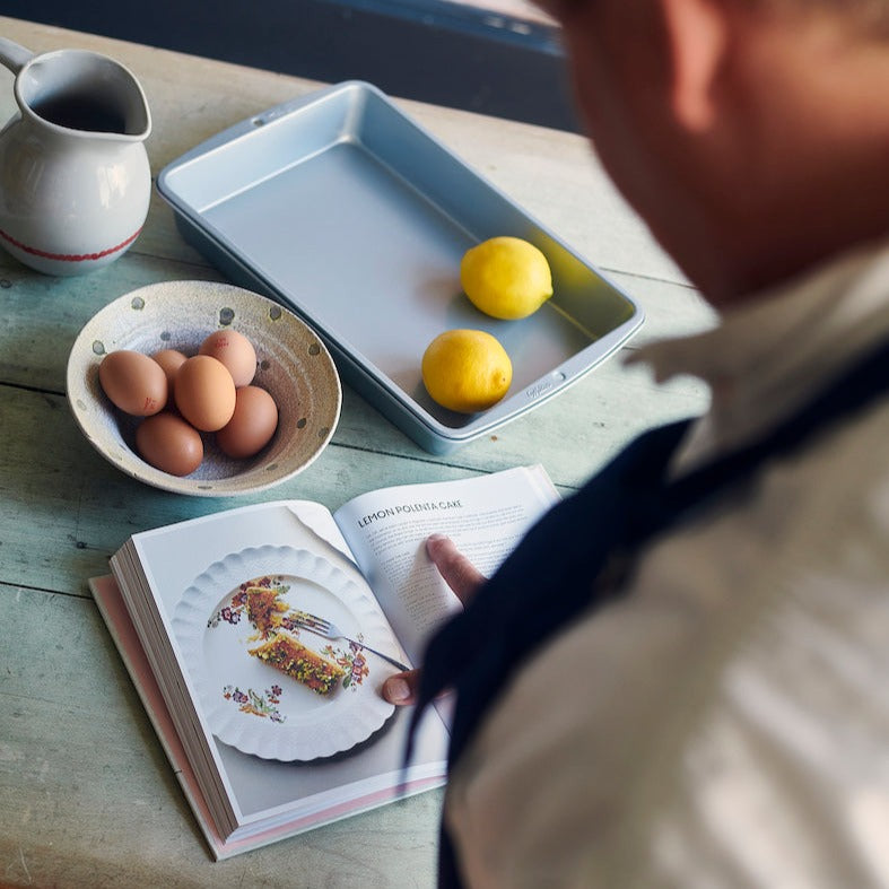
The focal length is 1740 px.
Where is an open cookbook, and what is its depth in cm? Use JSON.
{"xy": [276, 659], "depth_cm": 120.8}
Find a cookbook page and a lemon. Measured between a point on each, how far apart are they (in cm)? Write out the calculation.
Cookbook page: at (262, 699), depth ≈ 118.6 cm
Lemon: at (467, 371), depth ≈ 136.8 cm
Difference across the image ≈ 27.2 cm
Depth difference = 136.8 − 118.6 = 18.2 cm
Straight-line distance = √(difference across the image² + depth difference²) = √(27.2² + 18.2²) = 32.7 cm
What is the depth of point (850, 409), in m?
0.809
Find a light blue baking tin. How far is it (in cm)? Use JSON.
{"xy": [384, 251], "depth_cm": 151.5}
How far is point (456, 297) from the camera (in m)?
1.496
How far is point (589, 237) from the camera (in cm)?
163.0
